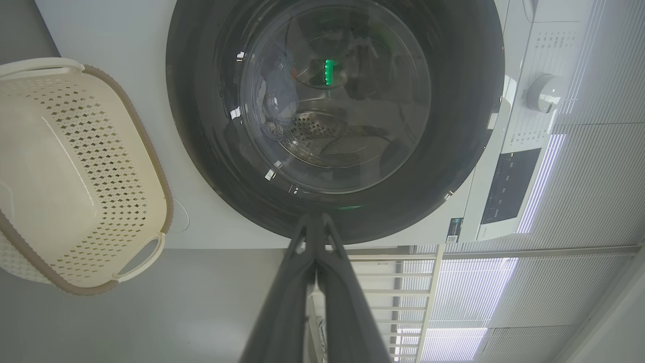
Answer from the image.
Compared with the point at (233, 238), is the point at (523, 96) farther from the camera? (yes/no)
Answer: No.
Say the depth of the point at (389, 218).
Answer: 446 mm.
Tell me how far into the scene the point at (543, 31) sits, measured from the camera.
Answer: 327 mm.
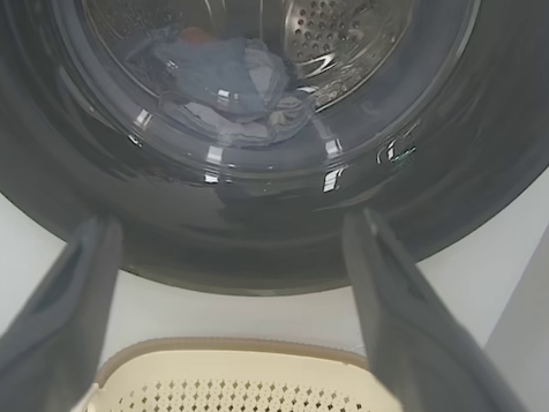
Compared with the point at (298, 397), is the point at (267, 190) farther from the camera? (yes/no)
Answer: No.
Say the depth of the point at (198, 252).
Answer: 462 mm.
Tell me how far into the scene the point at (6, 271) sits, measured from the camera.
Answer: 509 mm.
